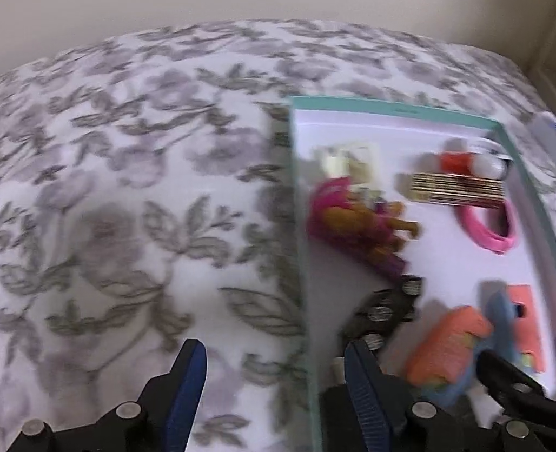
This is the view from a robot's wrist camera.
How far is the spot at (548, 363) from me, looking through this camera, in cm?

18.6 cm

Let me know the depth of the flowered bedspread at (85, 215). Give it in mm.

250 mm

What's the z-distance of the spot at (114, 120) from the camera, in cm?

31.0 cm

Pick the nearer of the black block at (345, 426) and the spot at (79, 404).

the black block at (345, 426)

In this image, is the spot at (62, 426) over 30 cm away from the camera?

no

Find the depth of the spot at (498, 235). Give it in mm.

242 mm

